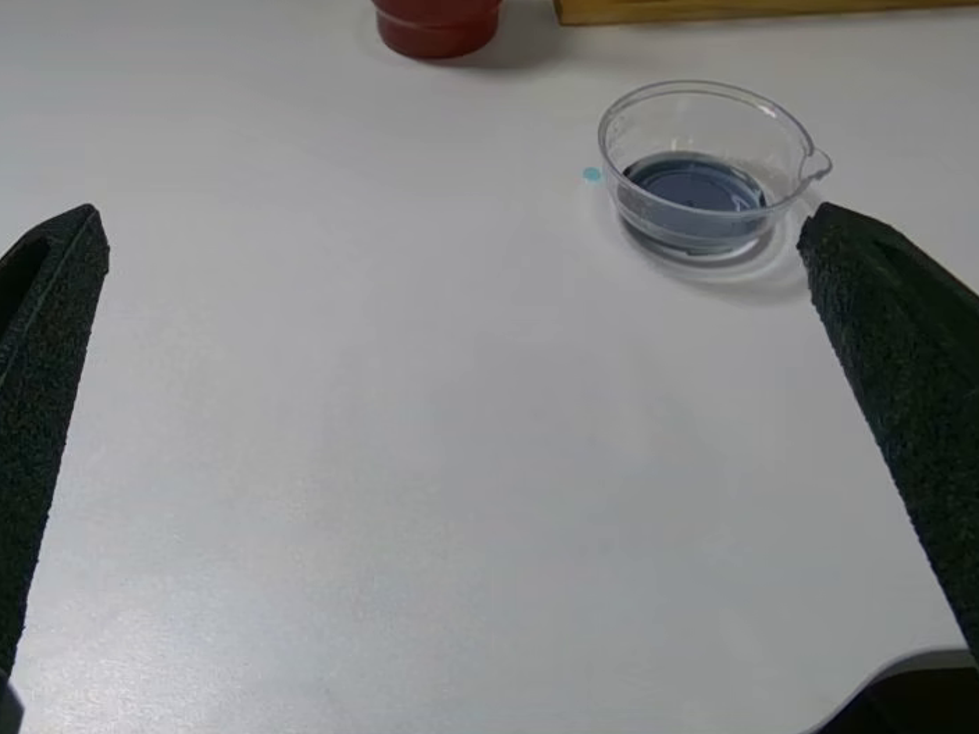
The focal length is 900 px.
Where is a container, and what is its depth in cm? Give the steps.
Location: (714, 160)
Opposite edges: (630, 94), (769, 232)
Span in the image = √((769 − 630)² + (232 − 94)²) = 196 px
True span ≈ 8.9 cm
Distance from the camera = focal length × true span / span in the image = 900 × 8.9 / 196 = 40.9 cm
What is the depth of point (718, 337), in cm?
35.7
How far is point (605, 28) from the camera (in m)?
0.514
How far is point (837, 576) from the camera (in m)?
0.285
